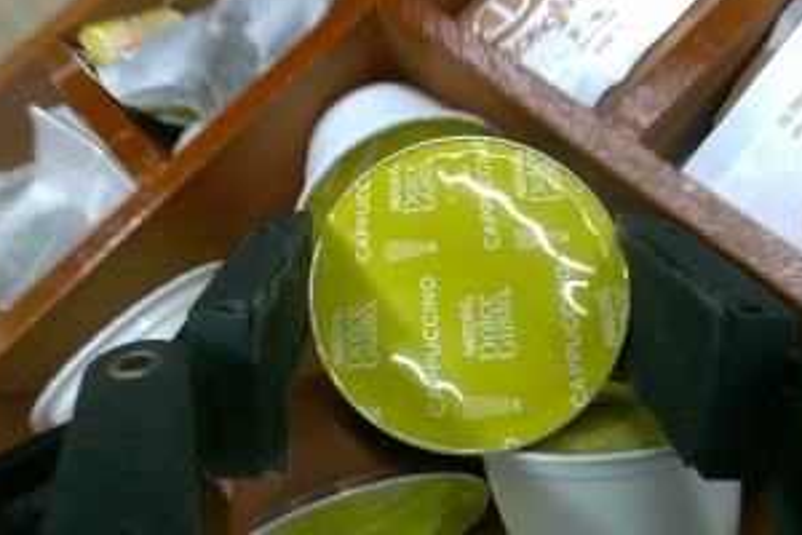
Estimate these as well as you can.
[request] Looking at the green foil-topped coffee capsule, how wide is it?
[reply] 4.5 centimeters.
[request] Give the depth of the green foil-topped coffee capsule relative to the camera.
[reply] 8.2 centimeters.
